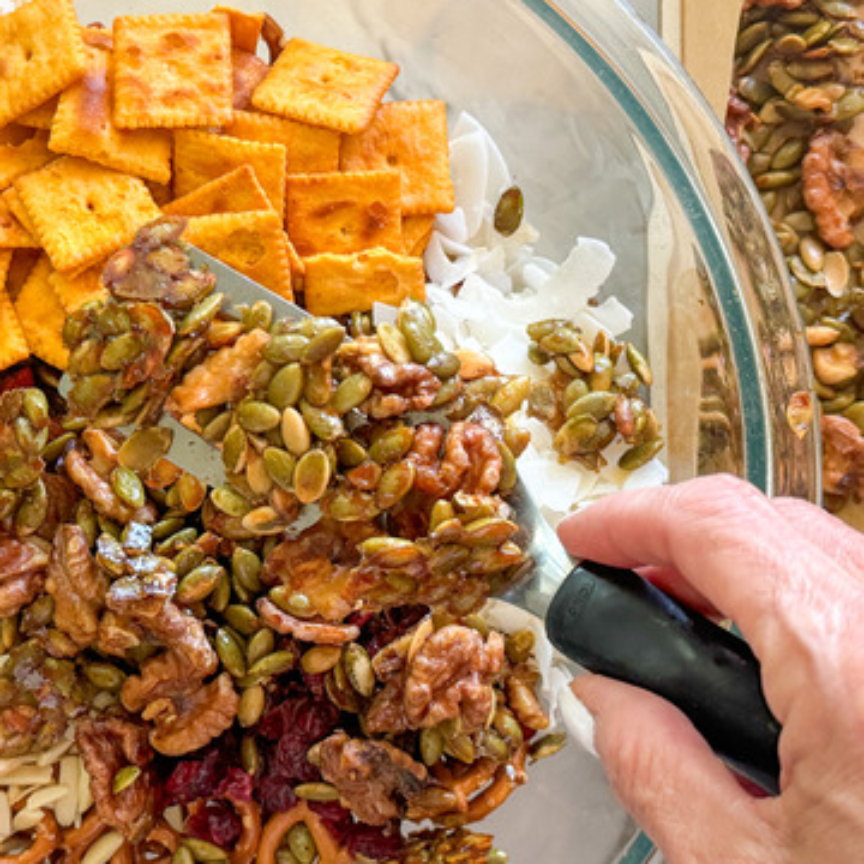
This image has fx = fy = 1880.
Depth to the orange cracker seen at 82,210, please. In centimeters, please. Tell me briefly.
42.8 centimeters or so.
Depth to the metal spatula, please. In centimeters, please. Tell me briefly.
35.1 centimeters or so.
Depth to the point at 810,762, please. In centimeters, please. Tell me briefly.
31.2 centimeters or so.
